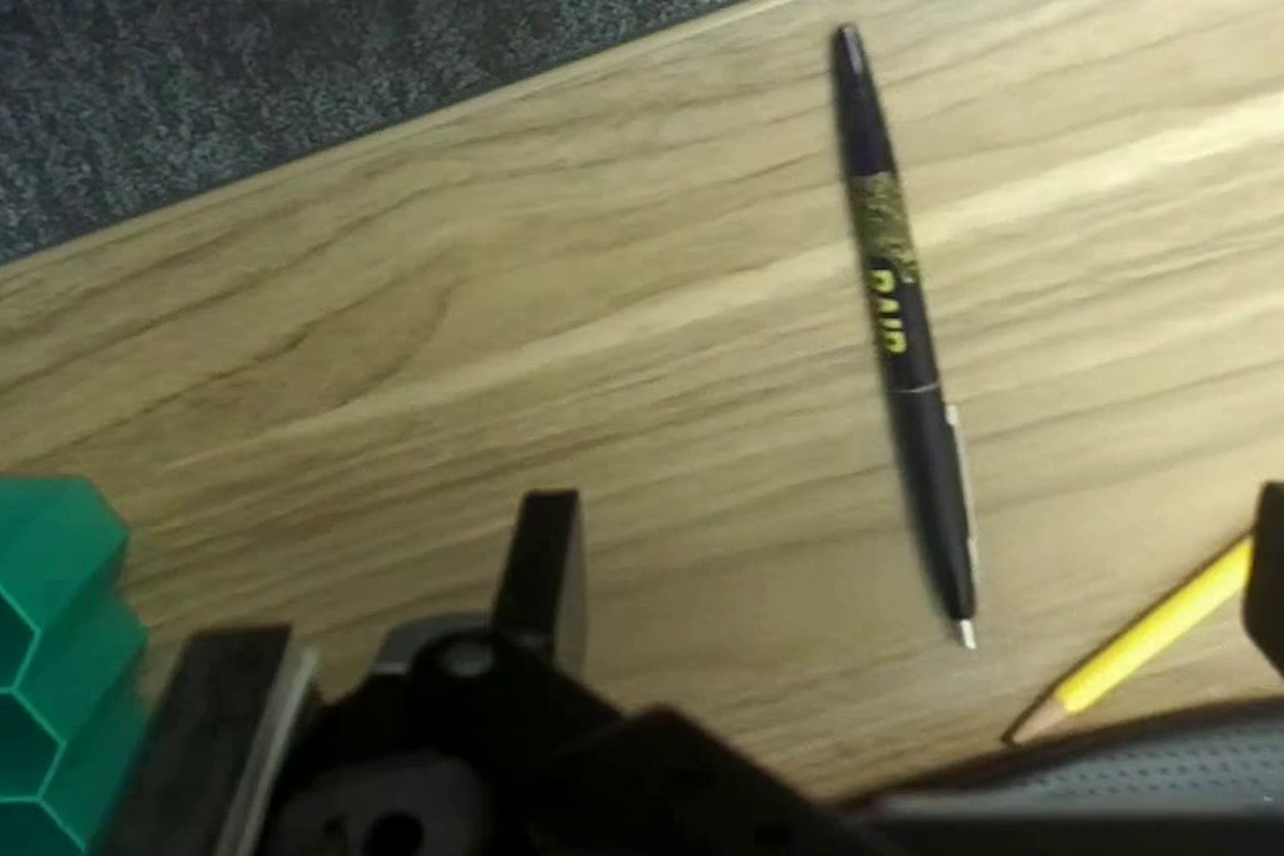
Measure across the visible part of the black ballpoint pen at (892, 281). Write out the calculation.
Physical size: about 13.6 cm
Edge pixels: (839, 26), (970, 649)
Size in pixels = sqrt((970 - 839)^2 + (649 - 26)^2) = 637 px
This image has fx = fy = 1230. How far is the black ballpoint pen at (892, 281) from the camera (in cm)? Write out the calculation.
Depth = focal length * physical size / size in pixels = 1230 * 13.6 / 637 = 26.3 cm
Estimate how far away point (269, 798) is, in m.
0.096
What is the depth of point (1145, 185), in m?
0.241
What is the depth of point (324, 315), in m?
0.255
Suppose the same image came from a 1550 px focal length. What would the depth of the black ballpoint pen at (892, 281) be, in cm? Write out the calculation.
Depth = focal length * physical size / size in pixels = 1550 * 13.6 / 637 = 33.1 cm
